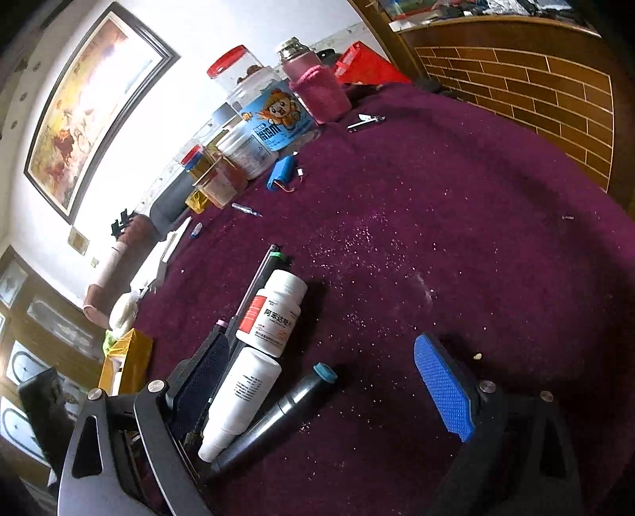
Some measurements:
distance camera the point at (175, 322)
Report lengths in cm. Format: JSON
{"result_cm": 30.4}
distance camera the point at (155, 217)
Report lengths in cm. Format: JSON
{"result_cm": 148.5}
distance camera the point at (305, 233)
Report lengths in cm. Format: JSON
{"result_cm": 23.4}
distance camera the point at (122, 208)
Report lengths in cm. Format: JSON
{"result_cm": 156.0}
distance camera the point at (430, 203)
Report lengths in cm. Format: JSON
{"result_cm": 16.5}
distance camera the point at (441, 241)
Report lengths in cm. Format: JSON
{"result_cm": 14.2}
what depth is the point at (351, 184) at
Report lengths in cm. Format: JSON
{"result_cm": 23.6}
